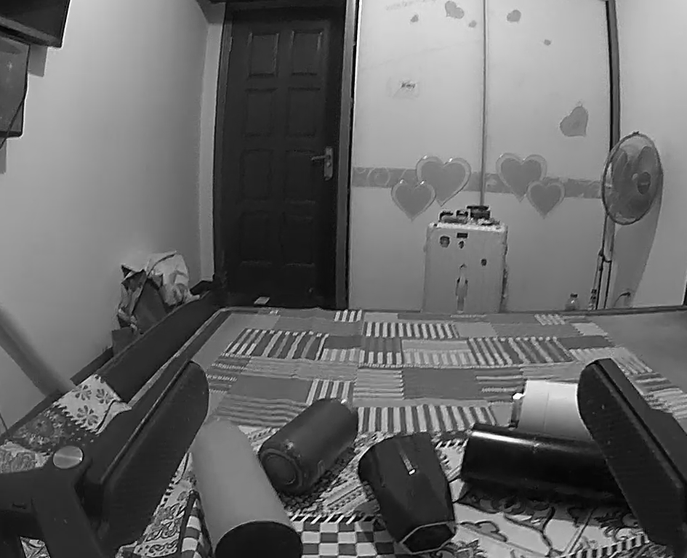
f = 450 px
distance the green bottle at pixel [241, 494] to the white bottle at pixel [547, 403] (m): 0.29
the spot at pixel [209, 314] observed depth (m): 1.43
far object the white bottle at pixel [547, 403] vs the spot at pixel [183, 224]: spot at pixel [183, 224]
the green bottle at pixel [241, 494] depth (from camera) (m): 0.30
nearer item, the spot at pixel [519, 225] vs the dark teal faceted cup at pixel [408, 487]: dark teal faceted cup at pixel [408, 487]
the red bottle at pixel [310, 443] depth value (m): 0.40
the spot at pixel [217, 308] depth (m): 1.53
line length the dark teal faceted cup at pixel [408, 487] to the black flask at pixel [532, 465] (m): 0.12
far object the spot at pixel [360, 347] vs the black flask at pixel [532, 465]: spot at pixel [360, 347]
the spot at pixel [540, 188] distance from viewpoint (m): 2.20
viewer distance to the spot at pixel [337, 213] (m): 2.28
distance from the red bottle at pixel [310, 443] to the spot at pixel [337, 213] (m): 1.95
